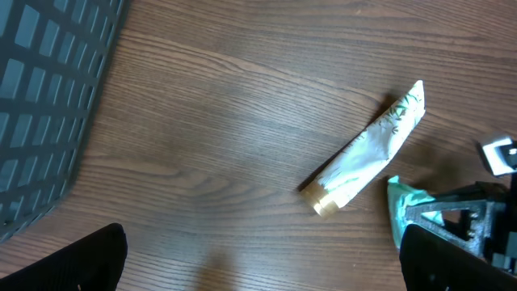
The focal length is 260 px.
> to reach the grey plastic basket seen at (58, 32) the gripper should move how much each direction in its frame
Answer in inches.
6.4 to the left; 2.5 up; 6.2 forward
